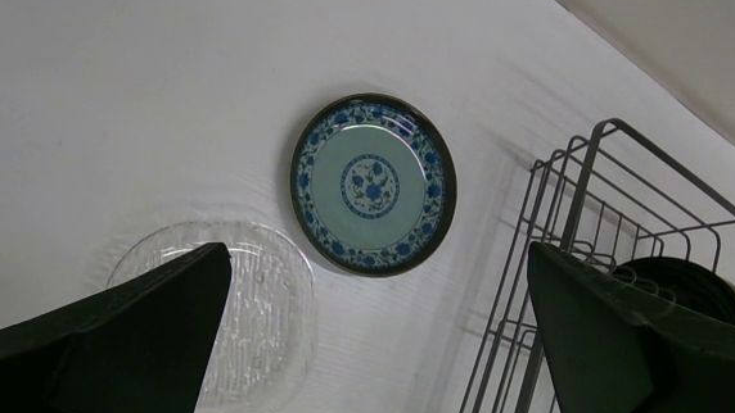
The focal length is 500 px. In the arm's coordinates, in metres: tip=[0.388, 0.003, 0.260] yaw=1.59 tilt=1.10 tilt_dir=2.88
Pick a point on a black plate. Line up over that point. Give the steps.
Black plate: at (699, 287)
Where the gripper would land: (225, 263)
Error right in the image ≈ 0.401 m
Error up in the image ≈ -0.024 m
Image right, in the arm's axes = (cos(yaw), sin(yaw)) = (cos(1.59), sin(1.59)) = (-0.019, 1.000)
Image up, in the arm's axes = (-sin(yaw), cos(yaw)) = (-1.000, -0.019)
Move = error right · image right + error up · image up = 0.401 · (-0.019, 1.000) + (-0.024) · (-1.000, -0.019) = (0.016, 0.401) m
New position = tip + move = (0.388, 0.003) + (0.016, 0.401) = (0.404, 0.404) m
Length of the move = √(0.016² + 0.401²) = 0.401 m
Already lined up (within 0.02 m)? 0.401 ≥ 0.02, so no
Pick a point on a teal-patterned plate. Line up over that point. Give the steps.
Teal-patterned plate: at (373, 185)
Where the gripper would land: (225, 263)
Error right in the image ≈ 0.116 m
Error up in the image ≈ 0.066 m
Image right, in the arm's axes = (cos(yaw), sin(yaw)) = (cos(1.59), sin(1.59)) = (-0.019, 1.000)
Image up, in the arm's axes = (-sin(yaw), cos(yaw)) = (-1.000, -0.019)
Move = error right · image right + error up · image up = 0.116 · (-0.019, 1.000) + 0.066 · (-1.000, -0.019) = (-0.068, 0.115) m
New position = tip + move = (0.388, 0.003) + (-0.068, 0.115) = (0.320, 0.118) m
Length of the move = √((-0.068)² + 0.115²) = 0.134 m
Already lined up (within 0.02 m)? 0.134 ≥ 0.02, so no
